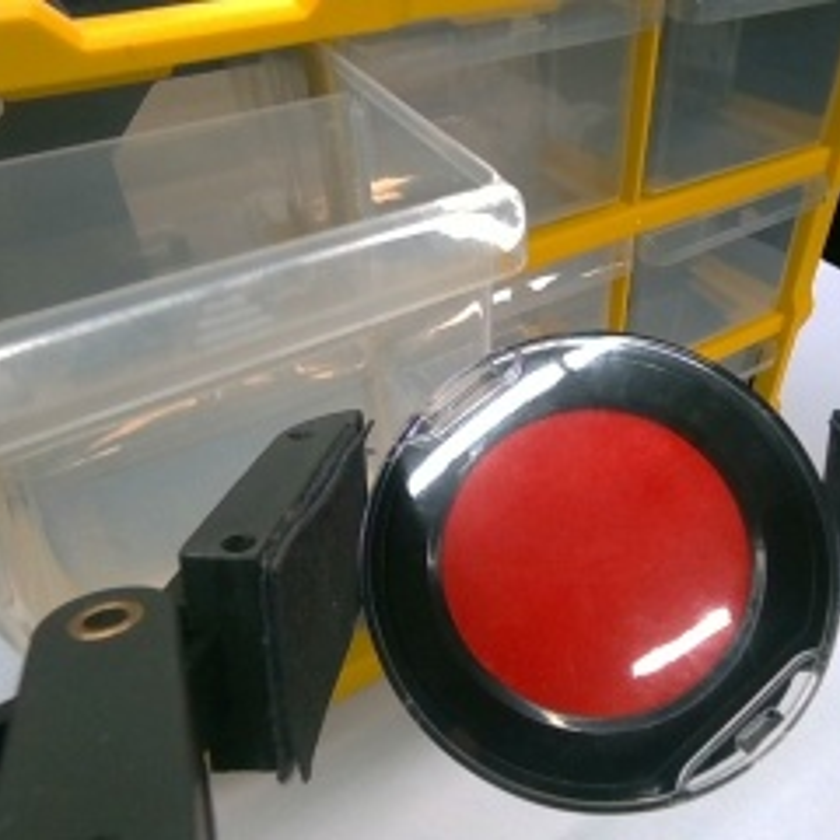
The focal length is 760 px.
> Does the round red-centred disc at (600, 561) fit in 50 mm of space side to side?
yes
